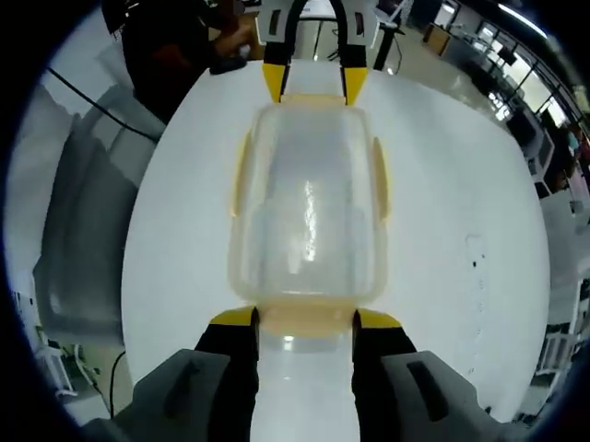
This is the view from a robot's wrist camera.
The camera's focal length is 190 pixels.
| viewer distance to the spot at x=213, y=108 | 30.5 centimetres |
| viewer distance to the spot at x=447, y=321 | 20.5 centimetres |
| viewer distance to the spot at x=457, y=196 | 26.8 centimetres |
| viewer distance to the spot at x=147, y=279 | 20.9 centimetres |
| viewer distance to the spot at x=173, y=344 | 18.5 centimetres |
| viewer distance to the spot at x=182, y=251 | 22.5 centimetres |
